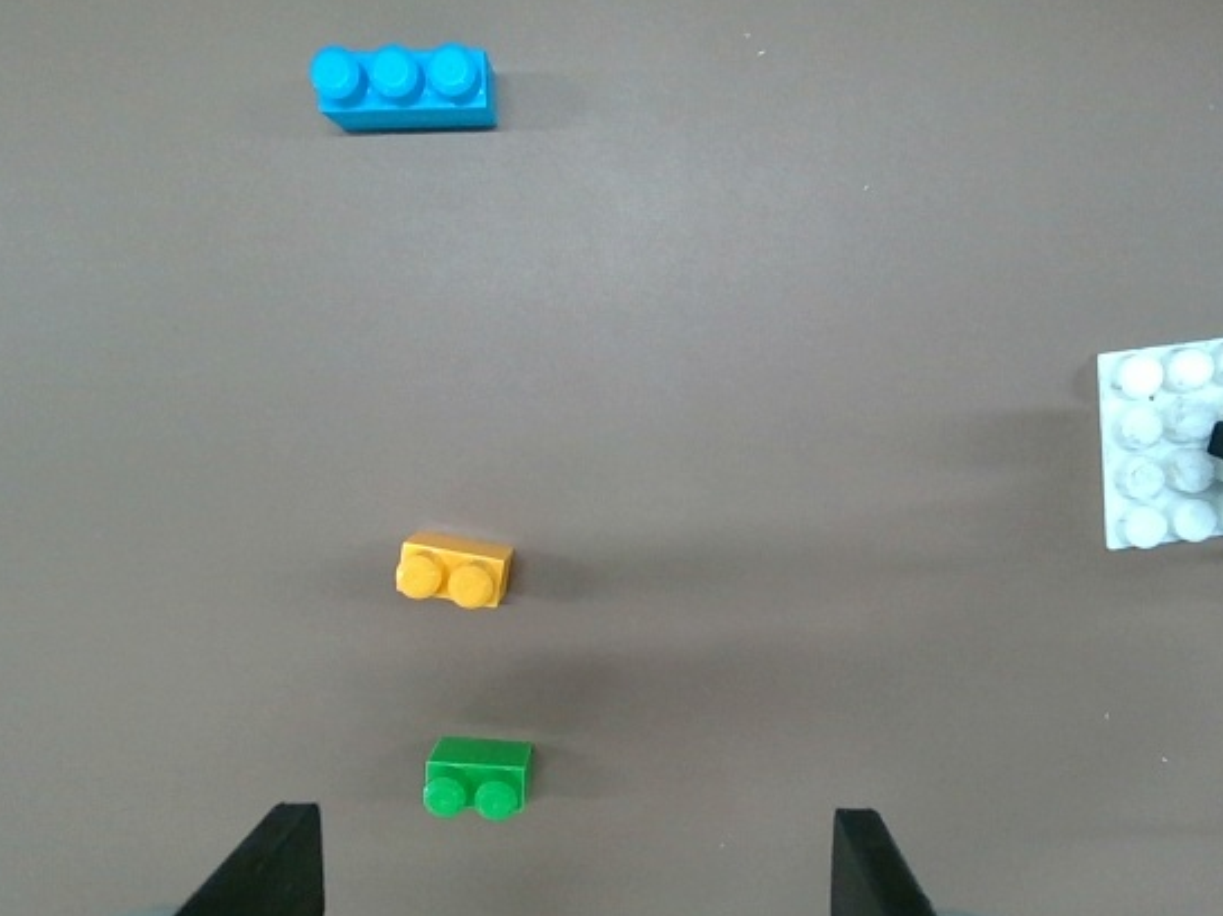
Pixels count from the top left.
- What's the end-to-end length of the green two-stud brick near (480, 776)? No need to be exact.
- about 3 inches
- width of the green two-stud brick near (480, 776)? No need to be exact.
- about 2 inches
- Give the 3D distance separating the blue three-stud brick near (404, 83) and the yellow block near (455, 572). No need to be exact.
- about 11 inches
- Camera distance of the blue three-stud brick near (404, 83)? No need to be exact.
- about 19 inches
